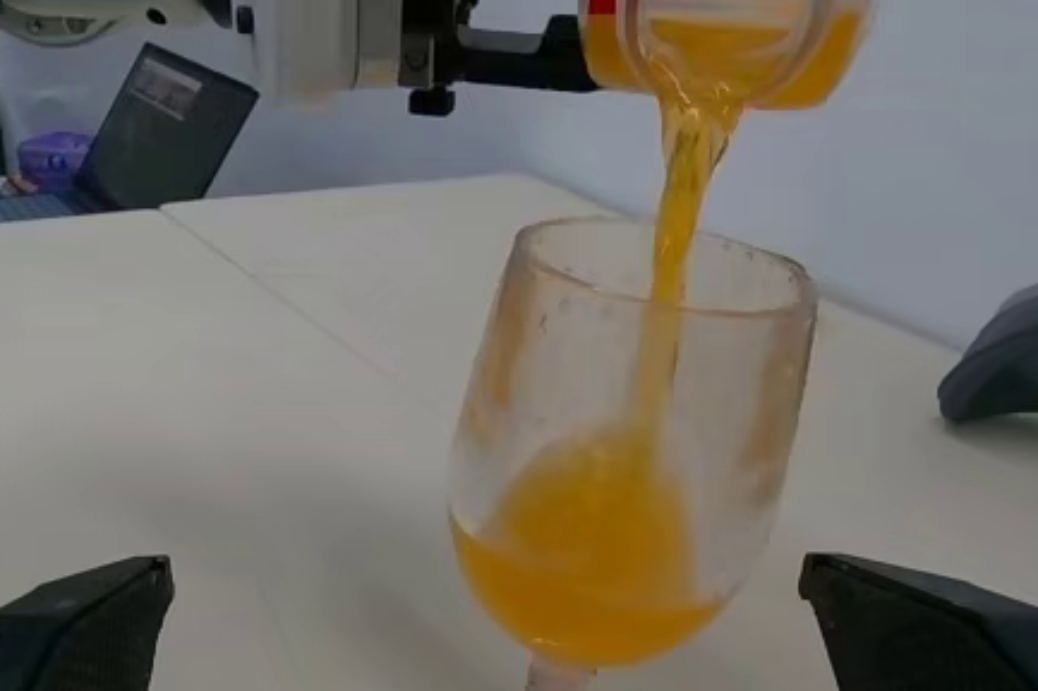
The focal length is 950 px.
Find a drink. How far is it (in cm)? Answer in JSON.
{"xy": [578, 565], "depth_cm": 18.5}
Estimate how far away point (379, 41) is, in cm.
20.3
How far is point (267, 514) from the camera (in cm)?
39.3
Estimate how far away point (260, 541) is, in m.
0.379
